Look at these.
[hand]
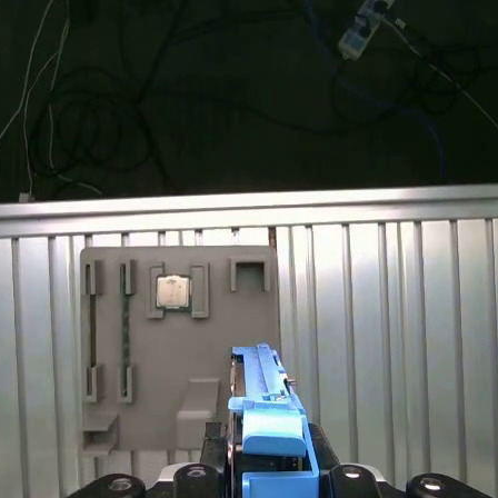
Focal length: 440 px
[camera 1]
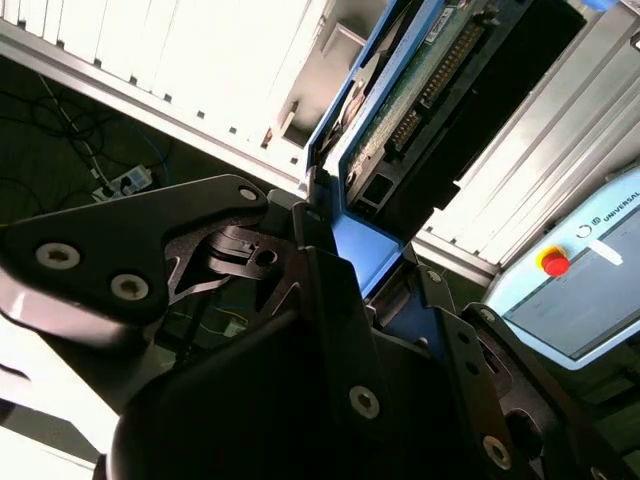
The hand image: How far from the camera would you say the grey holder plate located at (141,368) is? 46.6 cm.
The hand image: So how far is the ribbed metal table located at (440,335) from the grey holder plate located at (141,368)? 32.7 cm.
